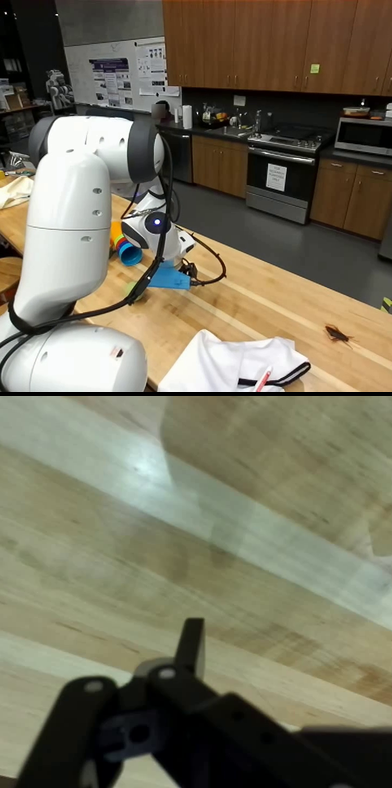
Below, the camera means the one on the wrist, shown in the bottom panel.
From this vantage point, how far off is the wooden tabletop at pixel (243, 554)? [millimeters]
164 mm.

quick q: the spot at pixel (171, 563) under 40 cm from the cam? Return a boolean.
True

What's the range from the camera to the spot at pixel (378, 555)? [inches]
6.3 in, roughly.

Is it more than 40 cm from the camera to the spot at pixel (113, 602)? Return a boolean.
False

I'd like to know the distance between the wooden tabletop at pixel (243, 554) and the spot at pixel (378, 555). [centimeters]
I get 5.6 cm.

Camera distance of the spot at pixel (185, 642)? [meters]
Approximately 0.134 m.

